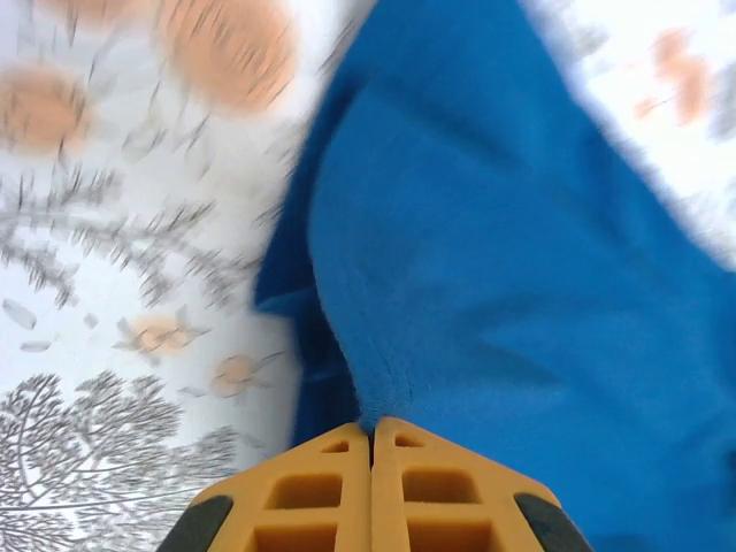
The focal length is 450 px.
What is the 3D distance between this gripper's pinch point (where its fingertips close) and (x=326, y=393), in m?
0.083

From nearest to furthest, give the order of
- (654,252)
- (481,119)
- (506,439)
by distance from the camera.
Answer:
(481,119), (506,439), (654,252)

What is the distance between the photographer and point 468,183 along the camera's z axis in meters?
0.195

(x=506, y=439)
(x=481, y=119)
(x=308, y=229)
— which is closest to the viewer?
(x=308, y=229)

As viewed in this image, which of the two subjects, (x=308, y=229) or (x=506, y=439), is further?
(x=506, y=439)

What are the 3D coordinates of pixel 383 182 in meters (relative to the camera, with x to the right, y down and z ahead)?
(0.008, -0.036, 0.174)

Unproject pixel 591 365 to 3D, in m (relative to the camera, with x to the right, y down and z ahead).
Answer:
(0.137, 0.053, 0.269)

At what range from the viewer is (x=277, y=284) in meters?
0.157

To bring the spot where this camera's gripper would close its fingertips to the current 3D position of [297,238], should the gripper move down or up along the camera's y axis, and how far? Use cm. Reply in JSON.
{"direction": "up", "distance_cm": 4.8}

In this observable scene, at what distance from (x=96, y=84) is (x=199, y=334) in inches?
3.03

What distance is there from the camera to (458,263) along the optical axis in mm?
203

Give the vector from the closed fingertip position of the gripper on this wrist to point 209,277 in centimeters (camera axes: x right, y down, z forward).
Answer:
(-5.1, -3.4, 5.1)

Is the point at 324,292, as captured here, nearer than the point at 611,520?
Yes

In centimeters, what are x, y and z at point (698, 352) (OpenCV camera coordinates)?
(25.0, 5.7, 33.4)

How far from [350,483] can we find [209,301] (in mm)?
95

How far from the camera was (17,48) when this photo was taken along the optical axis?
0.359 ft

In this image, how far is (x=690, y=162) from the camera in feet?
0.989

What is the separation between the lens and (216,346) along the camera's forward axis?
0.150 m

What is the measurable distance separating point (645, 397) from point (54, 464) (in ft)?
1.098

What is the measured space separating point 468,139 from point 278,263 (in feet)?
0.319

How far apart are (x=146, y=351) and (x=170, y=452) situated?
1.44 inches

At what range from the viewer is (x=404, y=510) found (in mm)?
60

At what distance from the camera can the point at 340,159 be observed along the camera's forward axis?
163 mm

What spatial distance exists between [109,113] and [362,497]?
118 mm

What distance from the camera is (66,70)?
0.378ft

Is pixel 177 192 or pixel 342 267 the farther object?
pixel 342 267

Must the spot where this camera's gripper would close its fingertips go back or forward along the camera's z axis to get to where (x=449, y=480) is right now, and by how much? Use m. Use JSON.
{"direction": "back", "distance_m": 0.022}
